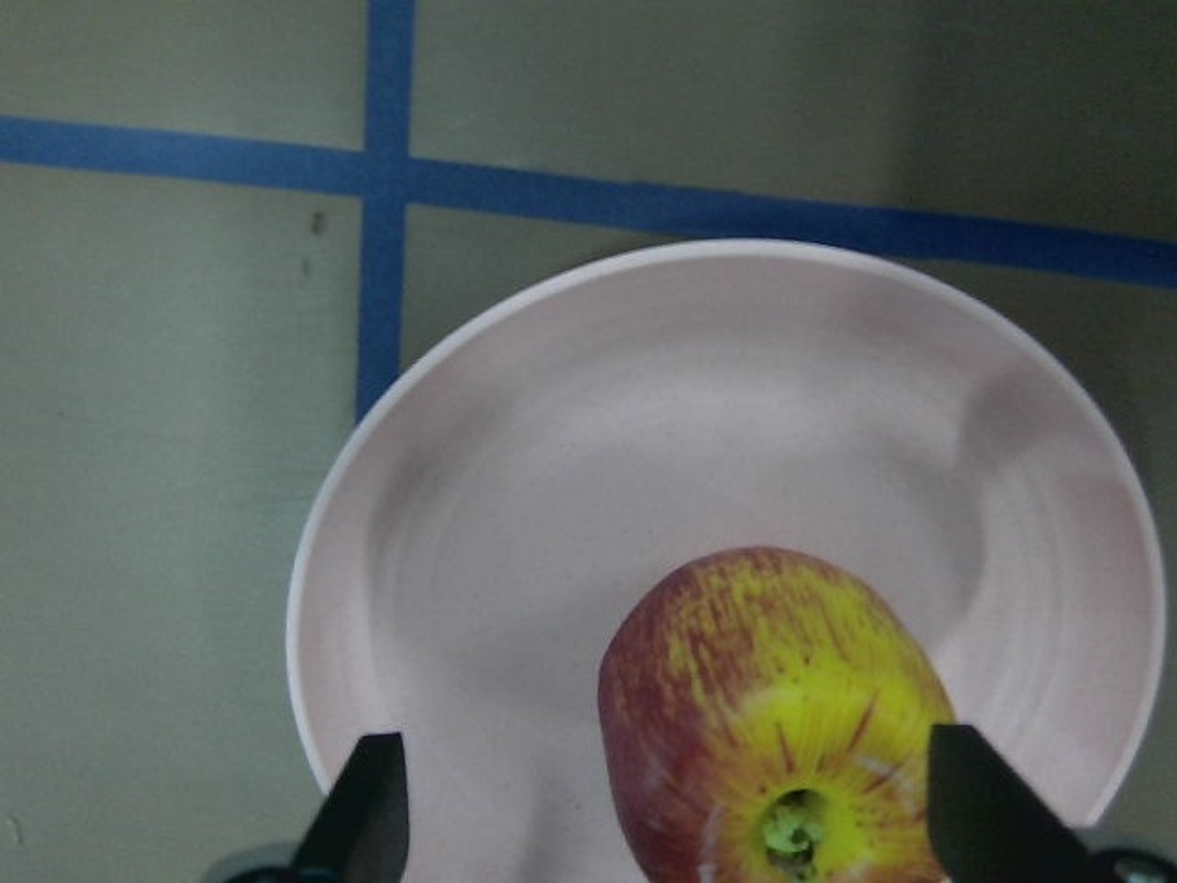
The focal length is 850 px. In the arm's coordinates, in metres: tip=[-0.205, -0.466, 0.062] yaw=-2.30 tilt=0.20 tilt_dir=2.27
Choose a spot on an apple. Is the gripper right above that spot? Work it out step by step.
Apple: at (784, 716)
Where the gripper would land: (659, 749)
Offset right in the image: about 0.021 m
Offset up in the image: about 0.014 m
Image right, in the arm's axes = (cos(yaw), sin(yaw)) = (cos(-2.30), sin(-2.30)) = (-0.666, -0.746)
Image up, in the arm's axes = (-sin(yaw), cos(yaw)) = (0.746, -0.666)
Move = offset right * image right + offset up * image up = 0.021 * (-0.666, -0.746) + 0.014 * (0.746, -0.666) = (-0.004, -0.025) m
Goal = tip + move = (-0.205, -0.466) + (-0.004, -0.025) = (-0.209, -0.491) m
Distance to move = sqrt((-0.004)^2 + (-0.025)^2) = 0.025 m
Lined up (within 0.02 m)? 0.025 >= 0.02, so no
